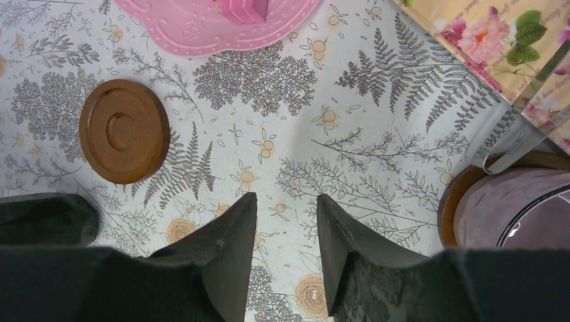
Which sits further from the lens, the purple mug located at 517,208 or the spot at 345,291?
the purple mug located at 517,208
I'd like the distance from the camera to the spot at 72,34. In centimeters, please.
32.1 cm
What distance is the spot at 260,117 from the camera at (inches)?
10.5 in
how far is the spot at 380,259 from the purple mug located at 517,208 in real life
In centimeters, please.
11.5 cm
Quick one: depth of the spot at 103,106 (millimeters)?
305 mm
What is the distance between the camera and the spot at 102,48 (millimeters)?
311 mm
